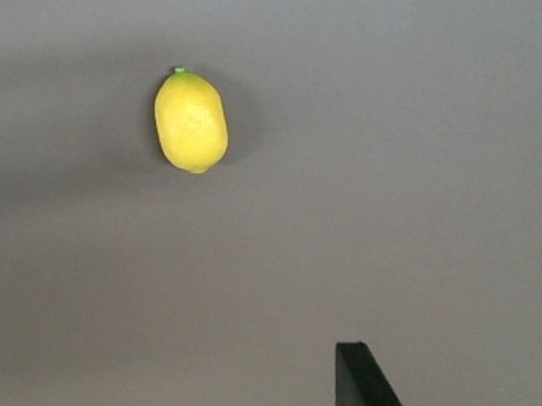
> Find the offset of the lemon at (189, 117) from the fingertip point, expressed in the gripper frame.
6 millimeters right, then 32 millimeters up, then 343 millimeters forward
